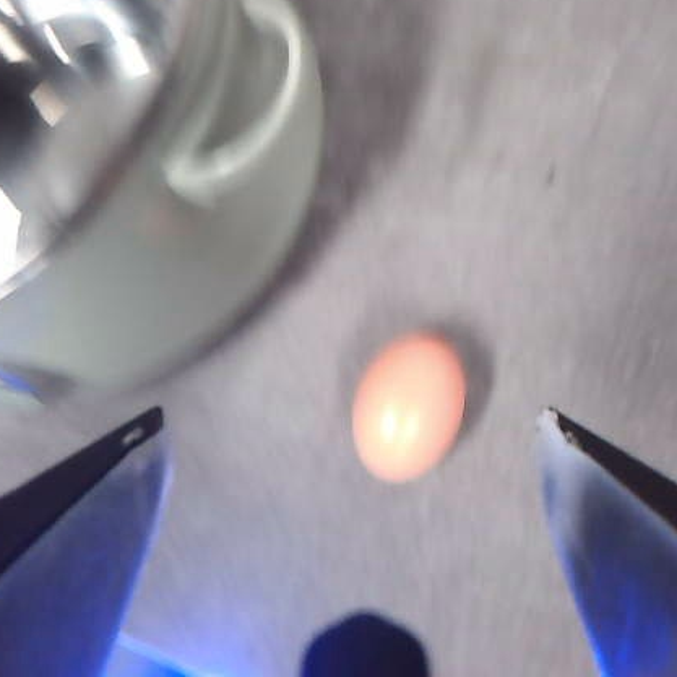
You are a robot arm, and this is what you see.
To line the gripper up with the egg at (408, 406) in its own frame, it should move 2 centimetres right and 7 centimetres down.
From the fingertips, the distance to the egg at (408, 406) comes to 15 centimetres.
